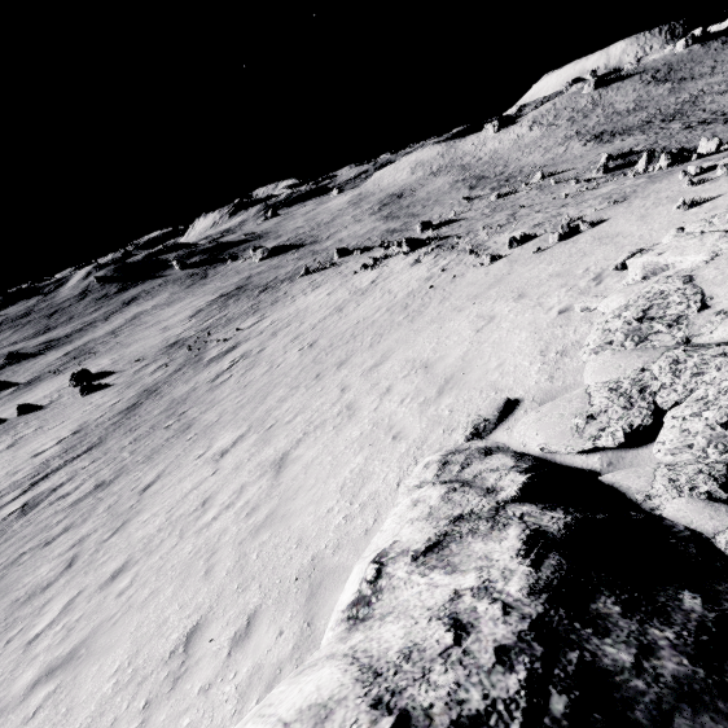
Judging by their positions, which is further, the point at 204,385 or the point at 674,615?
the point at 204,385

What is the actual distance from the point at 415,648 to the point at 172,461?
42.7 feet

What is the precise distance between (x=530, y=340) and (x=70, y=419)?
27.2 m

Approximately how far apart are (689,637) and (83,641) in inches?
370

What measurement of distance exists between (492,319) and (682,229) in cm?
395

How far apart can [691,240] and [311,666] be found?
805 cm

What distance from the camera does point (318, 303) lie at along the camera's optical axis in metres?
27.6

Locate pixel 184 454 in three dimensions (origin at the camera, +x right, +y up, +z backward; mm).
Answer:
(-5974, -3025, -13728)

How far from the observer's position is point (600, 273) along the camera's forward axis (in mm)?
9104

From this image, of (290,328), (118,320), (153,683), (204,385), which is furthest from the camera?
(118,320)

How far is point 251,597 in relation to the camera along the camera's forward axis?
614cm

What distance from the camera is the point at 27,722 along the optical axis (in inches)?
249

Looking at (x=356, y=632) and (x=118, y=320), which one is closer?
(x=356, y=632)

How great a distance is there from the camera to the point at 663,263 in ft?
22.6

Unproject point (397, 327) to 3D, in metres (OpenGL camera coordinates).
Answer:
(1.15, 1.25, -14.48)

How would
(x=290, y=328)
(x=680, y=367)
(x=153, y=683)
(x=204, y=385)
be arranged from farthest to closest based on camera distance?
(x=290, y=328)
(x=204, y=385)
(x=153, y=683)
(x=680, y=367)

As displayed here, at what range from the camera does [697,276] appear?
5910 mm

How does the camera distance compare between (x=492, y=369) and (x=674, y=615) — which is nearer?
(x=674, y=615)

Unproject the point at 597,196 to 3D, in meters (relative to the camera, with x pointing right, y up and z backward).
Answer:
(11.06, 7.88, -19.90)

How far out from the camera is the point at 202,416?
646 inches

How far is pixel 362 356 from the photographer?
13579mm

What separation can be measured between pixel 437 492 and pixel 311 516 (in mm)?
3565

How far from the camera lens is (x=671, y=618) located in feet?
7.83
